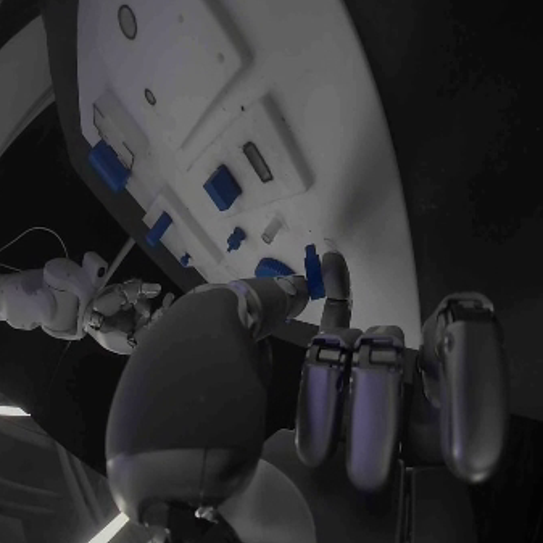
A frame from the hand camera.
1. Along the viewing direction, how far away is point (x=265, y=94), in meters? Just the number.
0.110
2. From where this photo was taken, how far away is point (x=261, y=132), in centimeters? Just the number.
11.9
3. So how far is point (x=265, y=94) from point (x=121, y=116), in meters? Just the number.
0.172
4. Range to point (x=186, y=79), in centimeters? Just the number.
11.6
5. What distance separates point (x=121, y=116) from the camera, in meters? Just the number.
0.180
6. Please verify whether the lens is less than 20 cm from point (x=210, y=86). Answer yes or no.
yes
